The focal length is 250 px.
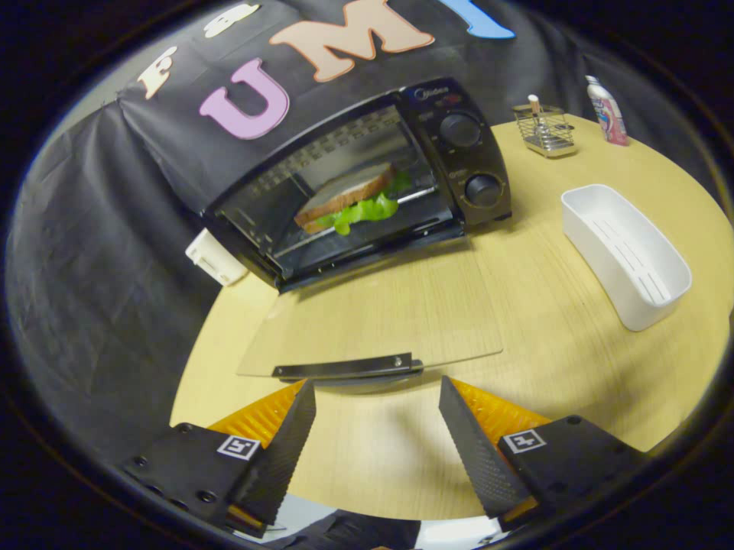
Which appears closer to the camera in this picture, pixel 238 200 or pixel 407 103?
pixel 407 103

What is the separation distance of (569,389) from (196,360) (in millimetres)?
715

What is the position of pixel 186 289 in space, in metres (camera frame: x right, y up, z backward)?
(-0.713, -0.054, -0.800)

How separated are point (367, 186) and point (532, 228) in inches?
8.01

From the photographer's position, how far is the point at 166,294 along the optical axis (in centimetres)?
72.2

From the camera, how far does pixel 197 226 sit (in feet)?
2.90

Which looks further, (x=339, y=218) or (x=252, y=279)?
(x=252, y=279)

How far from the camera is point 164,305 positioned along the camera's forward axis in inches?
27.89

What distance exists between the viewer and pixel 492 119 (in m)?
0.55

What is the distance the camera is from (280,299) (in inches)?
16.86

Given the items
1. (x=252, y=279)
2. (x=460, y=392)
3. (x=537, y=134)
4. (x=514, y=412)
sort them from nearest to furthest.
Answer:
(x=514, y=412) < (x=460, y=392) < (x=537, y=134) < (x=252, y=279)

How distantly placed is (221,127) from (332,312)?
0.89m

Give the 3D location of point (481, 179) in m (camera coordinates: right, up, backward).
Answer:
(0.112, 0.111, -0.215)

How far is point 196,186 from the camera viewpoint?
794 mm

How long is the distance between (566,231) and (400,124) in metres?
0.22

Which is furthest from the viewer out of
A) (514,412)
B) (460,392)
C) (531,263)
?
(531,263)

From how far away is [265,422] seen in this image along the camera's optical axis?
0.09 meters

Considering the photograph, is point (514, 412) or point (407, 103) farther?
point (407, 103)

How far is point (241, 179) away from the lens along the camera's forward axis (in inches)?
10.04

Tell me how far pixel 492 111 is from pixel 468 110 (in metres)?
0.61

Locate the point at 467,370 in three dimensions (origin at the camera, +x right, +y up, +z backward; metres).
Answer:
(0.089, -0.097, -0.196)

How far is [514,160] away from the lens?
36.3 centimetres

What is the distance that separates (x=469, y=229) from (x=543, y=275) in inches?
4.67
